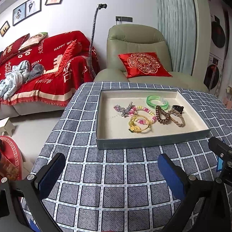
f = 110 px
### Depth to the silver hair clip near (125, 109), please. Answer in cm. Reply in plain English.
Somewhere near 32 cm.

### Say the depth of the grey tray near (152, 141). Answer in cm. Reply in plain English.
The grey tray near (152, 141) sits about 21 cm away.

### Identify the one closer to the camera: the spot at pixel (157, 211) or the red-covered sofa near (47, 86). Reply in plain English.
The spot at pixel (157, 211) is closest.

